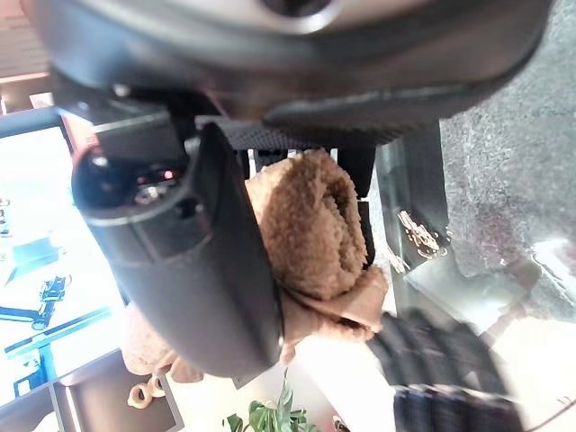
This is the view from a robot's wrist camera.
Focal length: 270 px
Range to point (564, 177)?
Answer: roughly 21.0 centimetres
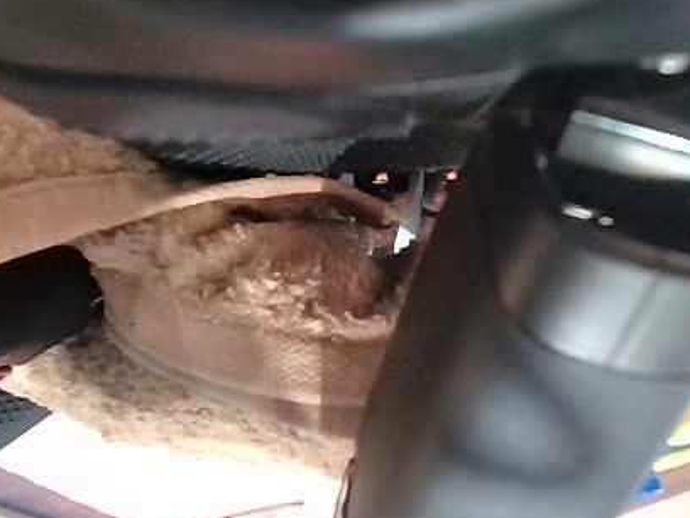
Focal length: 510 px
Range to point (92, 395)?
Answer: roughly 10.2 centimetres
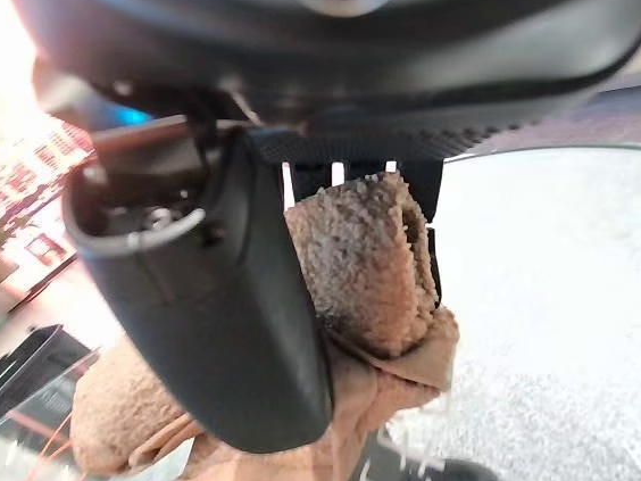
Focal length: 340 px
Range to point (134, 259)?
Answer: roughly 5.1 centimetres
